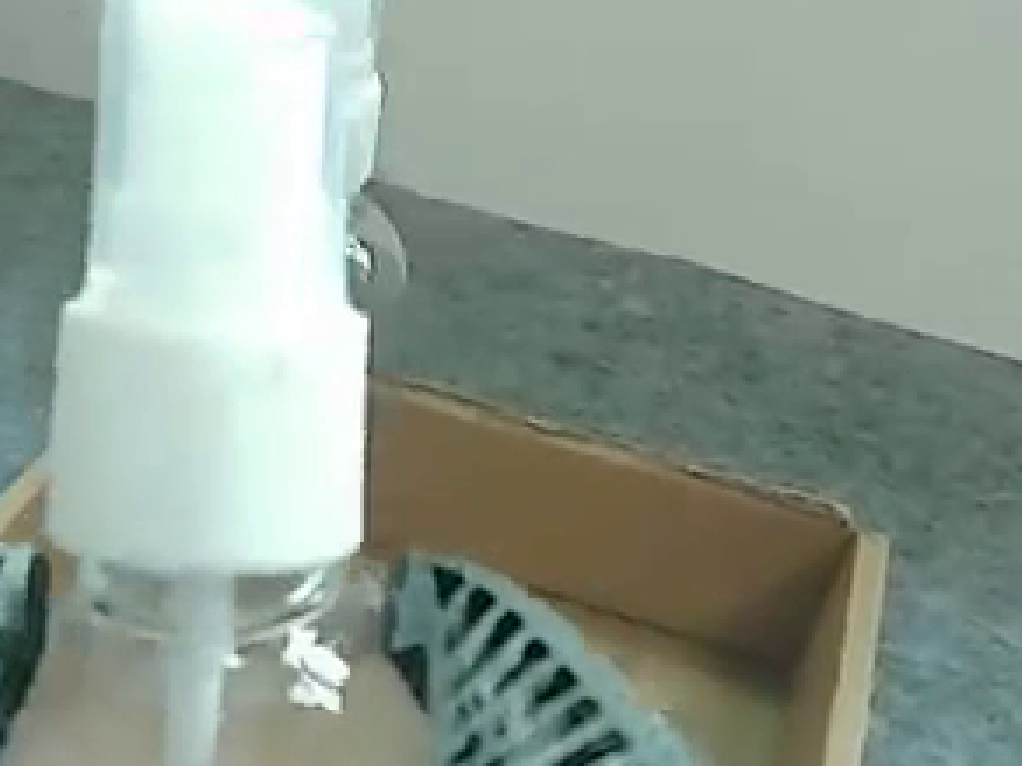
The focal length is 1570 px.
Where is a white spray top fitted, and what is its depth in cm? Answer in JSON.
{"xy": [215, 334], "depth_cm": 10.4}
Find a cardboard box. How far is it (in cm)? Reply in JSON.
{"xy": [726, 592], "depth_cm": 31.9}
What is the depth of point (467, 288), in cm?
45.1
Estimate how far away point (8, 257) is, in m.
0.444
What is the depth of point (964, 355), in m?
0.442
